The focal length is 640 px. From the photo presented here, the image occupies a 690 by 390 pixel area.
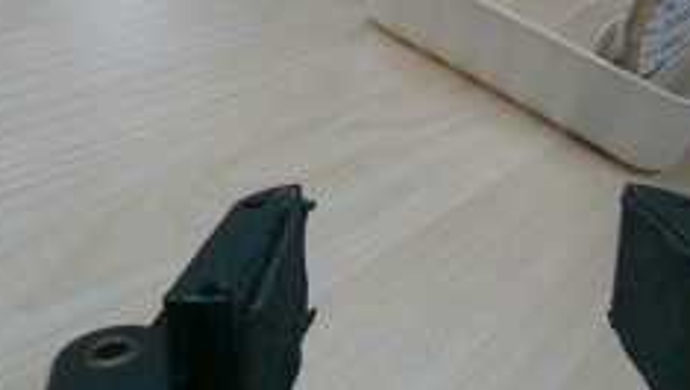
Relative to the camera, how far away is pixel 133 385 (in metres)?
0.07

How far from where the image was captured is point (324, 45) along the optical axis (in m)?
0.39

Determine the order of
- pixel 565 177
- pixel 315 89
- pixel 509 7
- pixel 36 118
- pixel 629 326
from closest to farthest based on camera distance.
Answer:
pixel 629 326 → pixel 36 118 → pixel 565 177 → pixel 315 89 → pixel 509 7

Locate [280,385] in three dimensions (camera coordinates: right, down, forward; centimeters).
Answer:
(-0.8, 2.5, 8.6)

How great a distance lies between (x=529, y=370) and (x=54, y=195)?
0.18 meters

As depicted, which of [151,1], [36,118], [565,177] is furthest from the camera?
[151,1]

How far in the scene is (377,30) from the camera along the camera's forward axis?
41.6 centimetres

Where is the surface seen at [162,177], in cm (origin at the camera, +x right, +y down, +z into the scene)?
(-7.2, -0.7, 26.5)

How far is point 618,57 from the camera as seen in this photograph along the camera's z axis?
1.057ft

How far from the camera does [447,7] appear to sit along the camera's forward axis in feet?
1.18

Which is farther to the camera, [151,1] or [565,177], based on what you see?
[151,1]

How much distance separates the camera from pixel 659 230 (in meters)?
0.09

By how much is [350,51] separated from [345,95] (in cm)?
5.5

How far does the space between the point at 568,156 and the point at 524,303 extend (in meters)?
0.12

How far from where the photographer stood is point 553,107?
34.2 centimetres

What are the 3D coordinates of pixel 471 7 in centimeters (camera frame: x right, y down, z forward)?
(7.0, -10.4, 34.7)

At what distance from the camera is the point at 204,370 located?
0.239ft

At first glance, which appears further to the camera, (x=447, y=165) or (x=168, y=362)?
(x=447, y=165)

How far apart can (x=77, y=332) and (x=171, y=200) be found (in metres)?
0.07

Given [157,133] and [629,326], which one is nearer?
[629,326]

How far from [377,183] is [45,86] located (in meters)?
0.16

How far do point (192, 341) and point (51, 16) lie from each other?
334 millimetres

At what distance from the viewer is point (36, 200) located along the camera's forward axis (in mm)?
244
